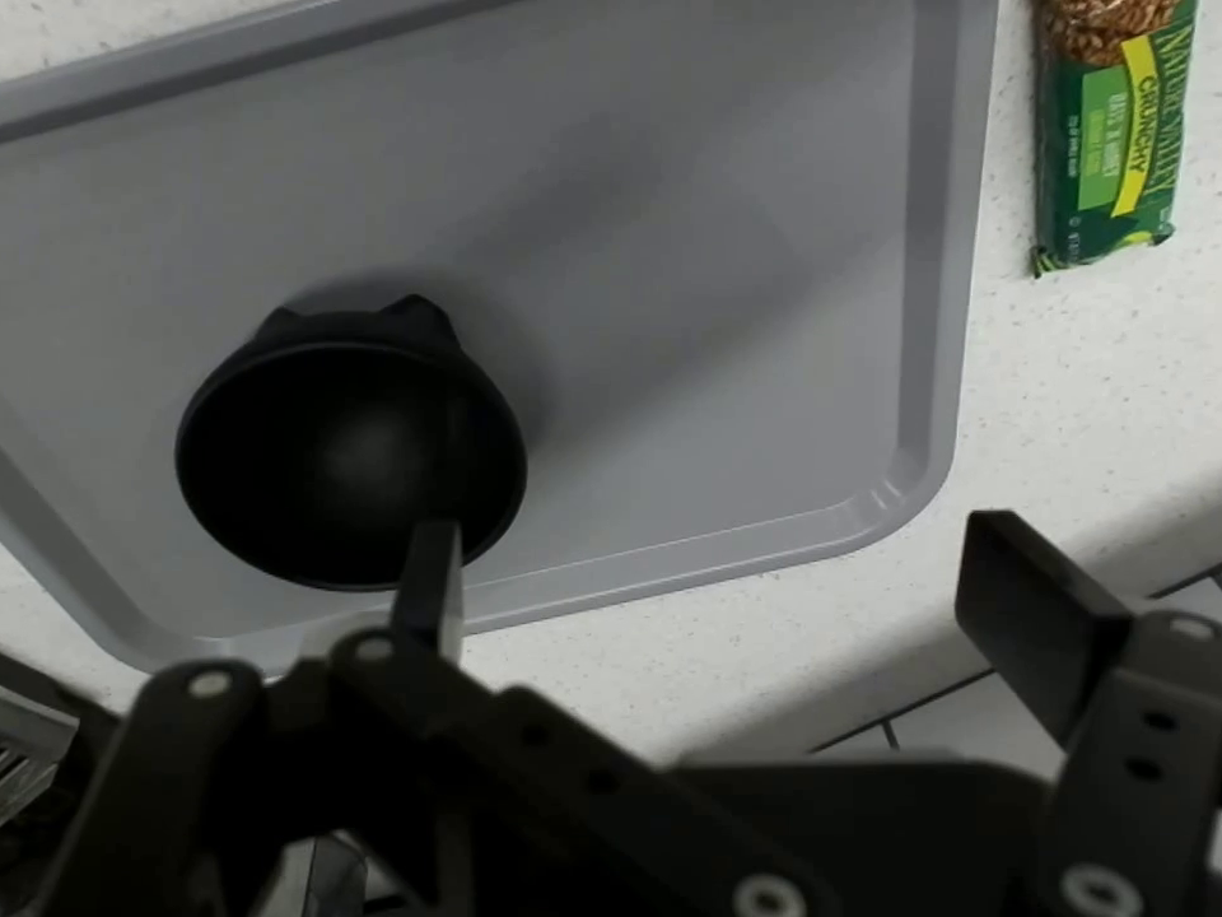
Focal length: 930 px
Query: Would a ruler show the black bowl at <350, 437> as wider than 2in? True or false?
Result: true
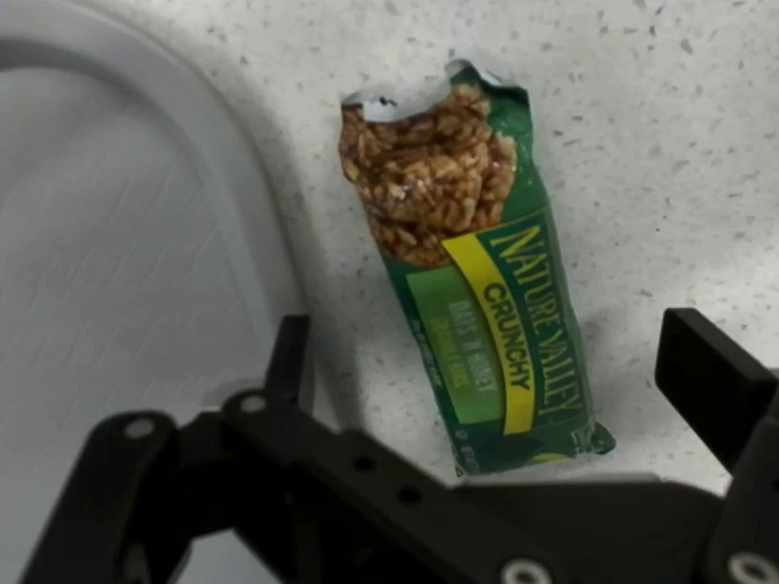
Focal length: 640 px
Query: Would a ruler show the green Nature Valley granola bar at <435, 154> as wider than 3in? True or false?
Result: false
